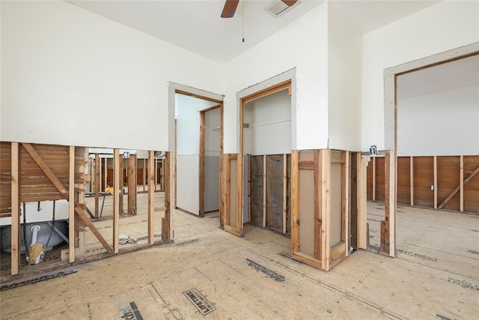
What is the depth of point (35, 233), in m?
2.539
